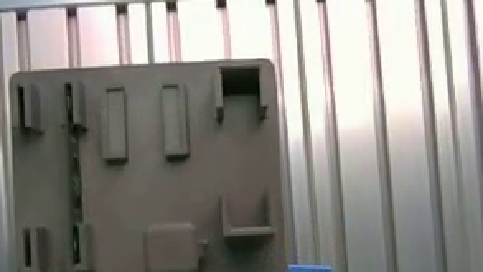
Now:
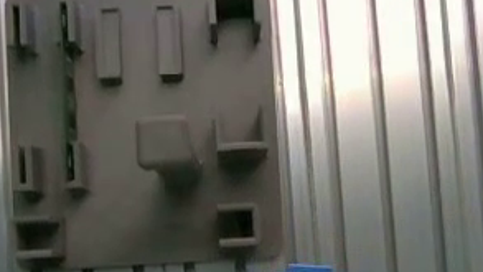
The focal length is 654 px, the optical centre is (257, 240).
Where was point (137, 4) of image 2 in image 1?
[142, 83]
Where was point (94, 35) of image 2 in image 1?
[99, 115]
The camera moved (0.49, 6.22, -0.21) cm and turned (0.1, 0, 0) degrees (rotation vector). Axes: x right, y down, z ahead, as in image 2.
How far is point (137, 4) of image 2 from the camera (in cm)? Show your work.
Same point in image 1: (142, 83)
Lens distortion: small
Without the rotation = (142, 83) rotated by (-0.1, 0, 0) degrees = (142, 84)
Disparity in y = 84 - 4 = 80 px
Pixels from centre = 84 - 240 = -156 px
Depth = (focal length × move down - pixels from centre × move ahead) / disparity = (654 × 6.22 - (-156) × (-0.21)) / 80 = (4067.88 - 32.76) / 80 = 4035.12 / 80 = 50.4 cm
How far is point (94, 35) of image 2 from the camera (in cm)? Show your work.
Same point in image 1: (99, 115)
Lens distortion: small
Without the rotation = (99, 115) rotated by (-0.1, 0, 0) degrees = (99, 116)
Disparity in y = 116 - 35 = 81 px
Pixels from centre = 116 - 240 = -124 px
Depth = (focal length × move down - pixels from centre × move ahead) / disparity = (654 × 6.22 - (-124) × (-0.21)) / 81 = (4067.88 - 26.04) / 81 = 4041.84 / 81 = 49.9 cm
